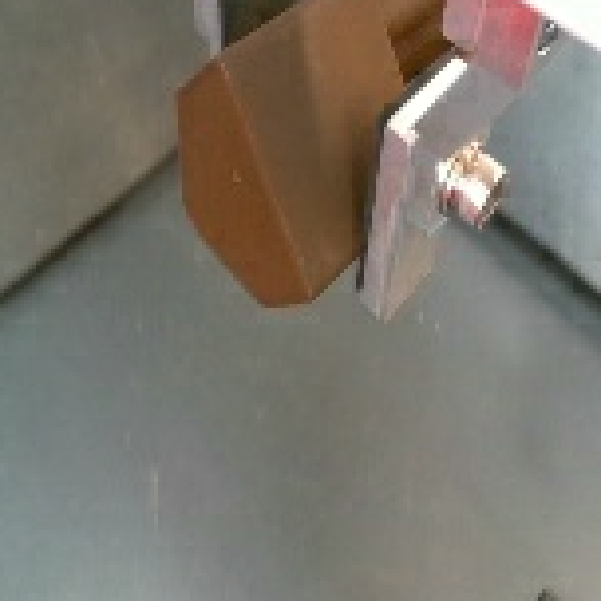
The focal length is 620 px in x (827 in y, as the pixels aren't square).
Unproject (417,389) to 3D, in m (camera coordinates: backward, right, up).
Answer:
(-0.252, 0.047, -0.027)

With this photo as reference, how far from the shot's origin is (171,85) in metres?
0.288

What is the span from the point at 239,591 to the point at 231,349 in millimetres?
75

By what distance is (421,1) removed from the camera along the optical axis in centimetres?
15.7

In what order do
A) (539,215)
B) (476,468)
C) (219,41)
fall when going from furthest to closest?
(539,215)
(476,468)
(219,41)

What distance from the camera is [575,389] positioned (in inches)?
10.19

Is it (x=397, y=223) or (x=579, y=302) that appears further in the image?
(x=579, y=302)

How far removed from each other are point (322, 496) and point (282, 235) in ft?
0.390

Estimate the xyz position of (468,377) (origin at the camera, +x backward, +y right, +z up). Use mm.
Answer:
(-257, 69, -24)

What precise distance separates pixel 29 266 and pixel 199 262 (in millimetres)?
71

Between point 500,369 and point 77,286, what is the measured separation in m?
0.180

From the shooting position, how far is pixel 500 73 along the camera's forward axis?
10.8cm

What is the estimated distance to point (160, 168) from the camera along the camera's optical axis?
0.296m

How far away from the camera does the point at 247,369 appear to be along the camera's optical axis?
24.9 cm

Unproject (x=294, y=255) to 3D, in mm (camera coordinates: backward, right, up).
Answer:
(-128, -1, 7)

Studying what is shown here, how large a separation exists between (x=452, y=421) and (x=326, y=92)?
0.144 m

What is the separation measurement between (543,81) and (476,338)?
9.3cm

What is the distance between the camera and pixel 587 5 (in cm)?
7.0

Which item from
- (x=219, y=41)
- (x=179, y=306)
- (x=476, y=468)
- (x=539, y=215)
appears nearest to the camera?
(x=219, y=41)

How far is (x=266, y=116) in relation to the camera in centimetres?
12.6

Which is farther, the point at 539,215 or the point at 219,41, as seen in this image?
the point at 539,215

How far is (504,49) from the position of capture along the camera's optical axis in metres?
0.105

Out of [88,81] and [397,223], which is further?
[88,81]
